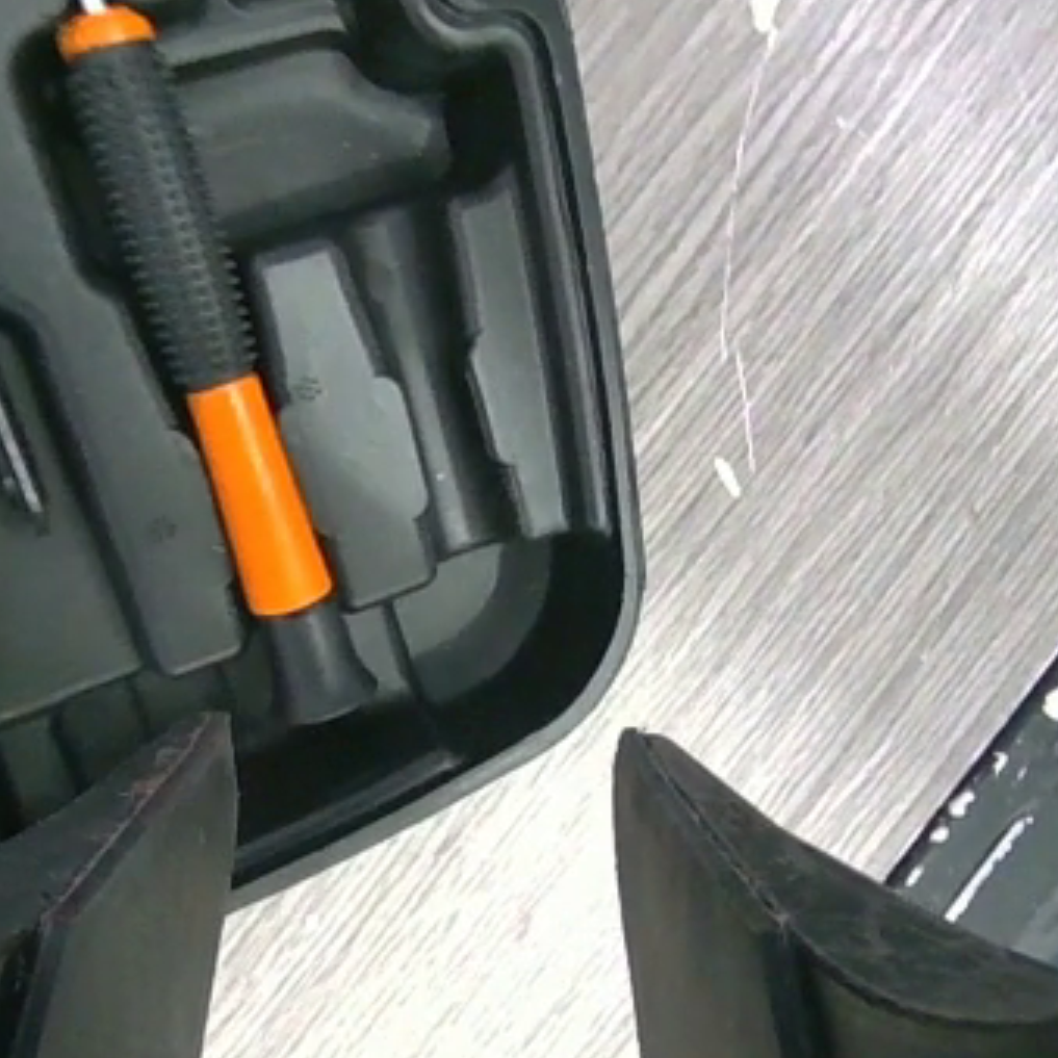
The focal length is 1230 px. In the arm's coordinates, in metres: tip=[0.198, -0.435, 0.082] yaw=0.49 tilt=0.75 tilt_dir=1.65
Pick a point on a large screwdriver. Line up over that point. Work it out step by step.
Large screwdriver: pixel (170, 244)
Where the gripper would land: (346, 679)
Error right in the picture ≈ -0.023 m
Error up in the picture ≈ 0.061 m
Picture right, in the arm's axes = (cos(yaw), sin(yaw)) = (cos(0.49), sin(0.49)) = (0.882, 0.471)
Picture up, in the arm's axes = (-sin(yaw), cos(yaw)) = (-0.471, 0.882)
Move = error right × picture right + error up × picture up = -0.023 × (0.882, 0.471) + 0.061 × (-0.471, 0.882) = (-0.049, 0.043) m
Goal = tip + move = (0.198, -0.435) + (-0.049, 0.043) = (0.149, -0.392) m
Distance to move = √((-0.049)² + 0.043²) = 0.065 m
Lined up to begin with (within 0.02 m)? 0.065 ≥ 0.02, so no
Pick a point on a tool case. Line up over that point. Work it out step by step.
Tool case: pixel (385, 110)
Where the gripper would land: (346, 679)
Error right in the picture ≈ 0.009 m
Error up in the picture ≈ 0.081 m
Picture right, in the arm's axes = (cos(yaw), sin(yaw)) = (cos(0.49), sin(0.49)) = (0.882, 0.471)
Picture up, in the arm's axes = (-sin(yaw), cos(yaw)) = (-0.471, 0.882)
Move = error right × picture right + error up × picture up = 0.009 × (0.882, 0.471) + 0.081 × (-0.471, 0.882) = (-0.030, 0.076) m
Goal = tip + move = (0.198, -0.435) + (-0.030, 0.076) = (0.168, -0.359) m
Distance to move = √((-0.030)² + 0.076²) = 0.082 m
Lined up to begin with (within 0.02 m)? 0.082 ≥ 0.02, so no
